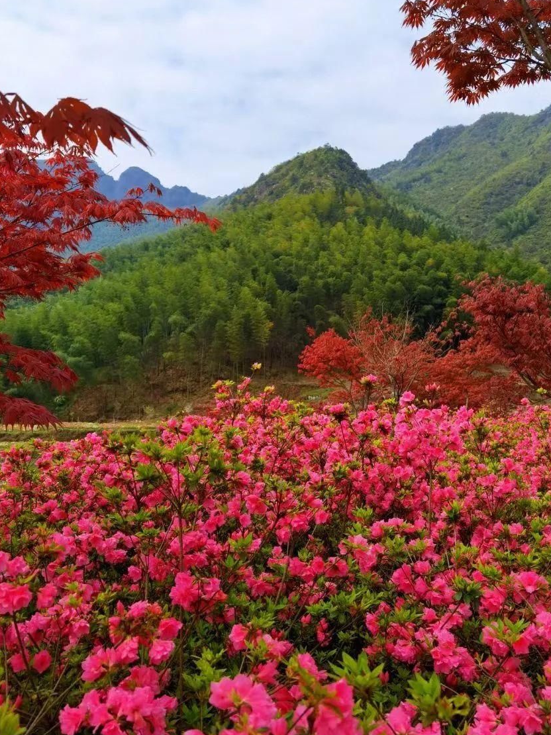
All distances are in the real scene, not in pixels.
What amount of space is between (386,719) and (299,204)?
50.1 metres

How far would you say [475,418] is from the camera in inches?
136

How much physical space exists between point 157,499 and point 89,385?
22.6 m

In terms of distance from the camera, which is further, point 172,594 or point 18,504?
point 18,504

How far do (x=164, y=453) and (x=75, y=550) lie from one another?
2.77ft

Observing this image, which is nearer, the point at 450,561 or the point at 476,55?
the point at 450,561

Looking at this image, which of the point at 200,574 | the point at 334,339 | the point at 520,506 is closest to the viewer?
the point at 200,574

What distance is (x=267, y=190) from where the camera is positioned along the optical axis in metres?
74.1

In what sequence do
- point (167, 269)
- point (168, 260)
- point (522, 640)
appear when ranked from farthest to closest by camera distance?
point (168, 260) > point (167, 269) > point (522, 640)

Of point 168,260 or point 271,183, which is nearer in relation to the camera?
point 168,260

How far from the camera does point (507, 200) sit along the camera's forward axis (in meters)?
69.7

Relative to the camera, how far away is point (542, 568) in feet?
6.98

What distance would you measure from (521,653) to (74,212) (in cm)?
358

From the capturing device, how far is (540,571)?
2.09m

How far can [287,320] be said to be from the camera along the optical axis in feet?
90.9

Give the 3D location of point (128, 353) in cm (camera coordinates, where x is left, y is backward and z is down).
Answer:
(716, -2373, -77)

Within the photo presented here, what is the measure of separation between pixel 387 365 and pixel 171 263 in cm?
2820

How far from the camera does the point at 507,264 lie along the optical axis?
31512 mm

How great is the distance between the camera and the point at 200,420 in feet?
8.95

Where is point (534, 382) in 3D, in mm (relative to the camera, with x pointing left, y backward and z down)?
(-3562, -6514, 189)

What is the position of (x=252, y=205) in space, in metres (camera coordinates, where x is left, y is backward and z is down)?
(3.26, -67.56, -23.44)

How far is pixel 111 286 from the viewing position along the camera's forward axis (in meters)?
29.1

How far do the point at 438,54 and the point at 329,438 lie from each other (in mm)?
2867
